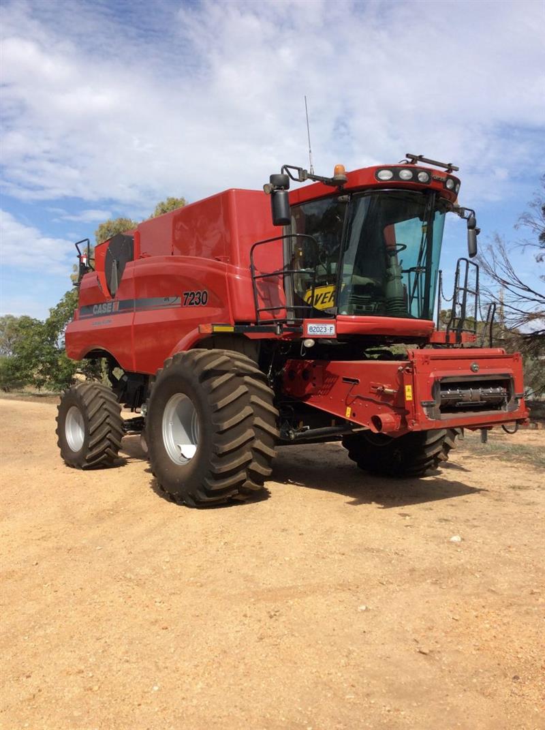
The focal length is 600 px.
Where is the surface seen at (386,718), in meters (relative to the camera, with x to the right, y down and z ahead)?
(0.48, 1.47, 2.52)

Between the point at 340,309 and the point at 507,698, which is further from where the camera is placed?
the point at 340,309

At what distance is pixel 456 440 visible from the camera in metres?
9.85

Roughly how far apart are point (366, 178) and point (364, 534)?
326 cm

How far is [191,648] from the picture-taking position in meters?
3.11

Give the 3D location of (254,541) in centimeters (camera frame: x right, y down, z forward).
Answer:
(-14, 138, 471)

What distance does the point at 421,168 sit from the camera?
5.88 meters

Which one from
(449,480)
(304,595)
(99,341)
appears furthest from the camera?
(99,341)

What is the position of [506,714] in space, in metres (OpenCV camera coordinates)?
(0.98, 1.46, 2.53)

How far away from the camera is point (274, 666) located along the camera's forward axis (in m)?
2.92

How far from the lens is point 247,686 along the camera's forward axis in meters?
2.76

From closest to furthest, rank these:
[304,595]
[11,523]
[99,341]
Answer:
[304,595], [11,523], [99,341]

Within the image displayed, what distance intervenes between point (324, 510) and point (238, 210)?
331 cm

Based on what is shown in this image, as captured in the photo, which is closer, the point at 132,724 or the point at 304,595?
the point at 132,724

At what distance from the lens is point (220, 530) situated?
16.5 ft

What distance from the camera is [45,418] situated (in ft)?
50.2

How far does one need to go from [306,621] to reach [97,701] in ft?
3.88

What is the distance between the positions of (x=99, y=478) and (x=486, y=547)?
471cm

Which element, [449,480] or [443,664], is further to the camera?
[449,480]

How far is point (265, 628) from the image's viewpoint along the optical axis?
130 inches

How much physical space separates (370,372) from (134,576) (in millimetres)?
2723

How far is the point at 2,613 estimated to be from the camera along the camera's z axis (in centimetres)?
363

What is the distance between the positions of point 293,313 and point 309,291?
28 cm
